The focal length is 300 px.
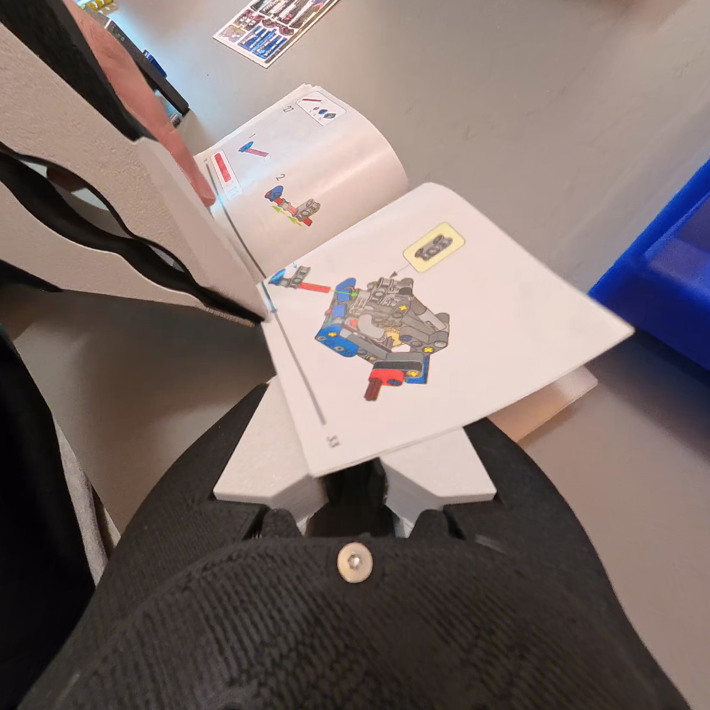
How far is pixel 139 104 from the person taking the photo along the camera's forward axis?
0.359ft

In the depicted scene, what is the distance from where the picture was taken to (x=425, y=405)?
0.286 feet

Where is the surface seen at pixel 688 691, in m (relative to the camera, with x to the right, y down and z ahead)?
(0.109, 0.110, 0.098)

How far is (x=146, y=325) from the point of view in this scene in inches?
7.28

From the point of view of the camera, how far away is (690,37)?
0.163 m

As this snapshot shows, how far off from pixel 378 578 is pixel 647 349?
0.150m

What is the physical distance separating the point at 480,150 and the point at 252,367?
0.585ft

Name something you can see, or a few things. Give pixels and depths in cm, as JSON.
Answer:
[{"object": "grey table", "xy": [500, 115], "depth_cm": 17.5}, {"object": "open instruction booklet", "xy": [500, 307], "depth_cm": 9.9}, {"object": "sticker sheet", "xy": [277, 31], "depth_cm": 23.9}]

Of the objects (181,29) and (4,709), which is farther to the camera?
(181,29)

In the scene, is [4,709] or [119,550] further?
[4,709]

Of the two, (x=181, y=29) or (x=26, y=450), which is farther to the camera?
(x=181, y=29)

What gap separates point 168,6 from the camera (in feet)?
0.927

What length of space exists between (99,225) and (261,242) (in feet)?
0.363

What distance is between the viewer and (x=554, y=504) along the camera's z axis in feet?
0.207

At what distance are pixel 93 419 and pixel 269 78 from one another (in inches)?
10.50

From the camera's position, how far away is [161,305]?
0.187 metres

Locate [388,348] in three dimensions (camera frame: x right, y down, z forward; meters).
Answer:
(0.011, -0.002, 0.100)

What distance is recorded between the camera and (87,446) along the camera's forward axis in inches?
6.67
